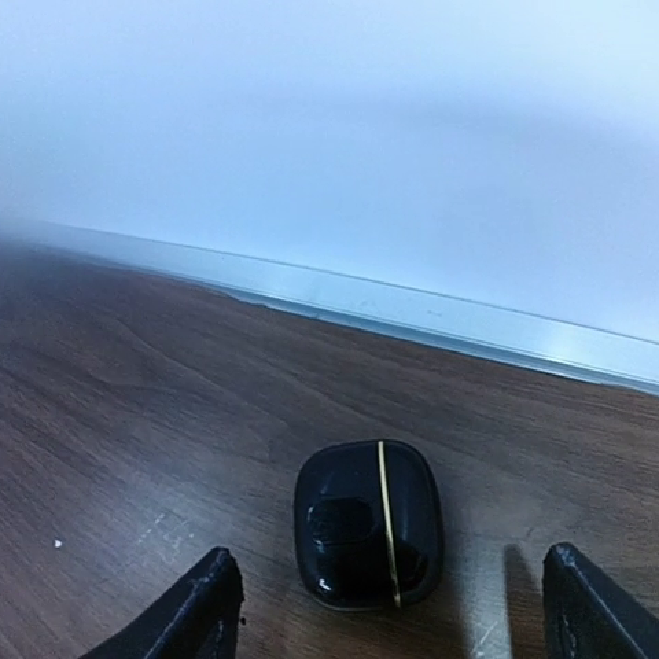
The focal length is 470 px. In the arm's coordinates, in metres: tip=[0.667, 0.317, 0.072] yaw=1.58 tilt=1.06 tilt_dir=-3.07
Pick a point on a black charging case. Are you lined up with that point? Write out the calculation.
Black charging case: pixel (370, 534)
Spot straight below the gripper: (403, 587)
Gap right in the image ≈ -0.009 m
Gap up in the image ≈ 0.015 m
Image right, in the arm's axes = (cos(yaw), sin(yaw)) = (cos(1.58), sin(1.58)) = (-0.009, 1.000)
Image up, in the arm's axes = (-sin(yaw), cos(yaw)) = (-1.000, -0.009)
Move = gap right × image right + gap up × image up = -0.009 × (-0.009, 1.000) + 0.015 × (-1.000, -0.009) = (-0.015, -0.009) m
New position = tip + move = (0.667, 0.317) + (-0.015, -0.009) = (0.652, 0.308) m
Distance to move = √((-0.015)² + (-0.009)²) = 0.017 m
Lined up (within 0.02 m)? 0.017 < 0.02, so yes
